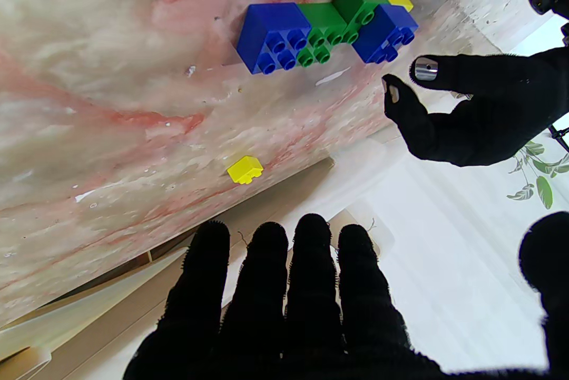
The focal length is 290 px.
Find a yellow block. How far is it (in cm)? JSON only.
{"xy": [245, 169], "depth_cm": 34.6}
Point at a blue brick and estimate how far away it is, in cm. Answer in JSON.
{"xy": [276, 28], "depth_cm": 14.9}
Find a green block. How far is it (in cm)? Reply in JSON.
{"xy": [327, 22], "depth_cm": 17.4}
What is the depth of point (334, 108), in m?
0.371
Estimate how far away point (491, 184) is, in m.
0.784
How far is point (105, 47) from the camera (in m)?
0.124
